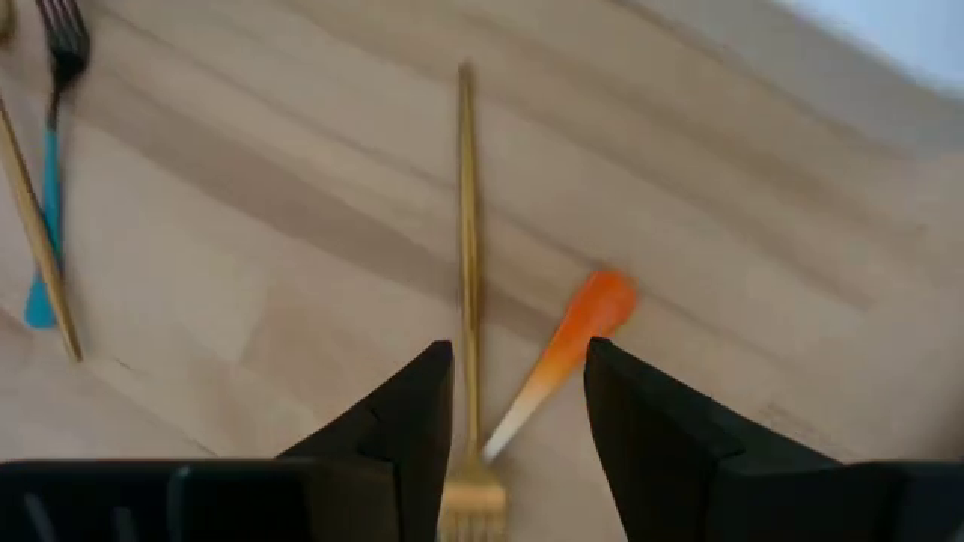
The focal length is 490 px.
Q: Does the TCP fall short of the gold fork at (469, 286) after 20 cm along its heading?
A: no
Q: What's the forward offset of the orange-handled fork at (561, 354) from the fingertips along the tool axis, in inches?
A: 3.0 in
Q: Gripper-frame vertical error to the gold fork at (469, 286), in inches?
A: 0.8 in down
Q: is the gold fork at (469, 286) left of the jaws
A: yes
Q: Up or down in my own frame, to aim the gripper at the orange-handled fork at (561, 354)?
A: down
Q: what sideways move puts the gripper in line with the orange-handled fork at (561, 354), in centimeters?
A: 2.2 cm to the right
